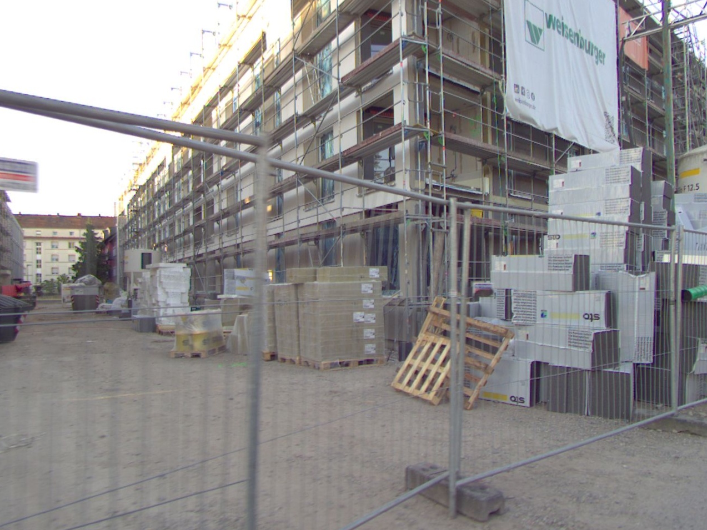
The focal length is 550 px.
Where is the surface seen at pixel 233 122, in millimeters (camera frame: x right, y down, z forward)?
(-363, -414, 1638)

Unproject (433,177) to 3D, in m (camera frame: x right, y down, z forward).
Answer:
(1.87, -2.00, 13.41)

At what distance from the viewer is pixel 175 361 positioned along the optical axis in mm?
10100

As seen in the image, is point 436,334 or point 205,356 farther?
point 205,356

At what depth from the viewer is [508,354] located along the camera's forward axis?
6.82 metres

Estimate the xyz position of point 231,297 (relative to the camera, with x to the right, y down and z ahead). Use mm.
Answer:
(-3255, 839, 14395)

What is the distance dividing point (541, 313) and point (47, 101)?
6176 mm

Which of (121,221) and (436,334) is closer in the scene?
(436,334)

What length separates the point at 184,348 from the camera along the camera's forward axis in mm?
11129

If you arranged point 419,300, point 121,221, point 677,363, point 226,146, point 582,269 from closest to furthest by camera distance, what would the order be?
point 226,146 → point 677,363 → point 582,269 → point 419,300 → point 121,221

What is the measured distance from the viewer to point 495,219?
15413 mm

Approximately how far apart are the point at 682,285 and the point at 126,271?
2491 centimetres

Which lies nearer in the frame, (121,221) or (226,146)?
(226,146)

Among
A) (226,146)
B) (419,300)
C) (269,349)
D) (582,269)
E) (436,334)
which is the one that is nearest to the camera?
(226,146)

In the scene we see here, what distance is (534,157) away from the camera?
17305mm

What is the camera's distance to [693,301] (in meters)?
6.77

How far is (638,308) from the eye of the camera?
664 cm

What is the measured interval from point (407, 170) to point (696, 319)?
847 cm

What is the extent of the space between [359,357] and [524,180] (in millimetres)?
12003

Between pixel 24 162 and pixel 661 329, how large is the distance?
7195 mm

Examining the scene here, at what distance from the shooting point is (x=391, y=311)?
15142 millimetres

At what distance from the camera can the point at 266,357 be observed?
33.5 feet

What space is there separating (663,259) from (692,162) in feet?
34.5
